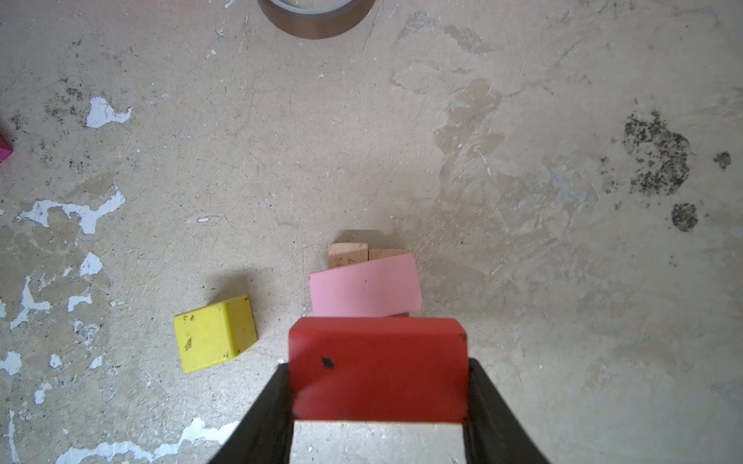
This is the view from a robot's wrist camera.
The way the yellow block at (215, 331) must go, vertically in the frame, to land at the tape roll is up.
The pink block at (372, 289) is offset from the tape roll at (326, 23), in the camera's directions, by 0.031 m right, 0.162 m down and 0.035 m back.
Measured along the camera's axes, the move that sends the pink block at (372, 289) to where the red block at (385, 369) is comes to 0.004 m right, 0.012 m down and 0.058 m back.
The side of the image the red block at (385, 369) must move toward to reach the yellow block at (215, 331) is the left.
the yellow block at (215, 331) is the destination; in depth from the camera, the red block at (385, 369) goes farther
